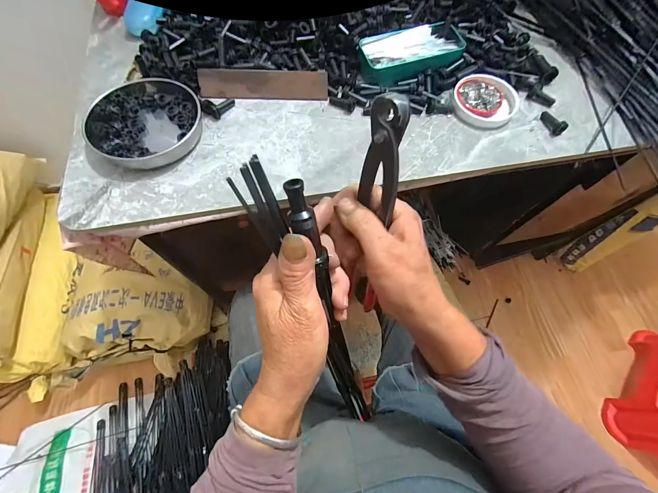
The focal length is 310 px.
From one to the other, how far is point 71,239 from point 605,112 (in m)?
0.76

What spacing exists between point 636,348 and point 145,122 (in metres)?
1.59

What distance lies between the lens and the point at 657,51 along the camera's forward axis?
450 mm

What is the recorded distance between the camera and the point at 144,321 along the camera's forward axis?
2.829ft

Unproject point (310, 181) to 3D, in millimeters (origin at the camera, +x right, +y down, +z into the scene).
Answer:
(-23, -83, 393)

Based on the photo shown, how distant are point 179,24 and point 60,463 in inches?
47.75

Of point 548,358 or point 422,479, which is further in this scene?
point 548,358

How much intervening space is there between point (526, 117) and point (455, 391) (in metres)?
0.41

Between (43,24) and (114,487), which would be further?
(43,24)

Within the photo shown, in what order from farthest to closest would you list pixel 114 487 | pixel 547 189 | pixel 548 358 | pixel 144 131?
pixel 548 358 → pixel 114 487 → pixel 547 189 → pixel 144 131

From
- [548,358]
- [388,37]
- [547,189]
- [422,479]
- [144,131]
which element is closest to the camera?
[422,479]

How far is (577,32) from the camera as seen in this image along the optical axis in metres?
0.51

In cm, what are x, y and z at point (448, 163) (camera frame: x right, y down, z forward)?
(15.9, -11.0, 40.8)

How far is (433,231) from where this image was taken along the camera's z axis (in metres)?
1.17

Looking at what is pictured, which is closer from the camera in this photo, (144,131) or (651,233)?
(144,131)

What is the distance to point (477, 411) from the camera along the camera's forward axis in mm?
251

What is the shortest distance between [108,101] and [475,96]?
0.51 metres

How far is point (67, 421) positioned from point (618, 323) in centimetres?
199.0

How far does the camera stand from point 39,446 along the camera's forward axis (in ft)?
3.06

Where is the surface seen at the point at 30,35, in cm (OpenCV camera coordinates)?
(-128.3, -90.7, 131.8)

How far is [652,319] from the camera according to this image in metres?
1.21

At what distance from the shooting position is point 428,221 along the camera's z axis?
120.5cm

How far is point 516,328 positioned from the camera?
3.647 ft
